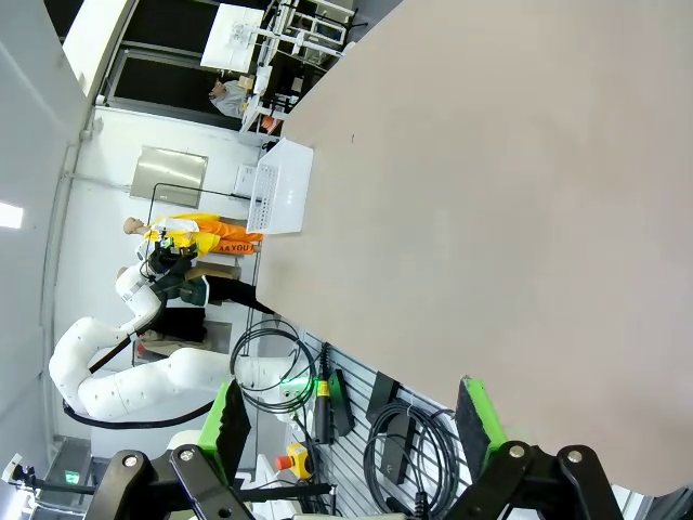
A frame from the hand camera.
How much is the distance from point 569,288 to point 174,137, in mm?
4650 mm.
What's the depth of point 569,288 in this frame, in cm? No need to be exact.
27 cm.
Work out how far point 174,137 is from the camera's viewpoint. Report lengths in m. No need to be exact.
4.06 m.
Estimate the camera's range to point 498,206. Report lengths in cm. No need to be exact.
34 cm.
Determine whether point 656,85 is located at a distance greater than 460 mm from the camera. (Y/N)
N.
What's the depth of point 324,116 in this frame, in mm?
836 mm.
